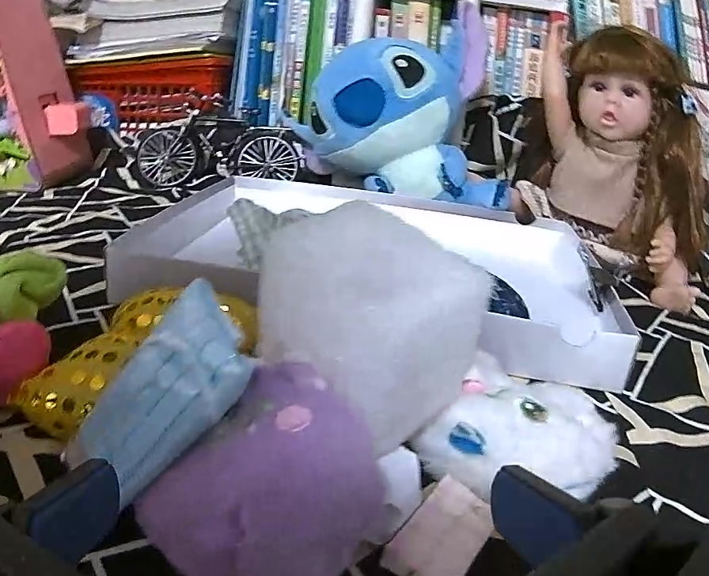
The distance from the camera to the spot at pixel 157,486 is 17 cm.
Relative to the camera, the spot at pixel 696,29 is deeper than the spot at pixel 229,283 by 22 cm.
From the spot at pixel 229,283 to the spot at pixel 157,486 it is 16 cm.
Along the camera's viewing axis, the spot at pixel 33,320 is 23 cm out.
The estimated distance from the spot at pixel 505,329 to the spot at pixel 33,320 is 23 cm.
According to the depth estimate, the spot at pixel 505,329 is 29 cm from the camera.
